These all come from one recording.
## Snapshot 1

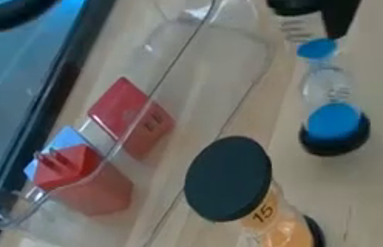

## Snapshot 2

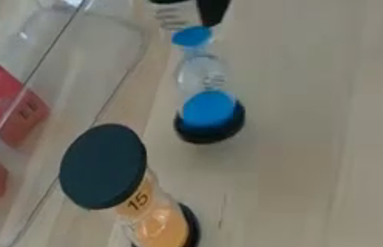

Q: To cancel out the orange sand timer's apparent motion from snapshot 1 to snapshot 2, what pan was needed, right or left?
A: left
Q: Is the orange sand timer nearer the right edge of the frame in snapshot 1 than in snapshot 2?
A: yes
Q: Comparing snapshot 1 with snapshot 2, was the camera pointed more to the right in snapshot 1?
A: no
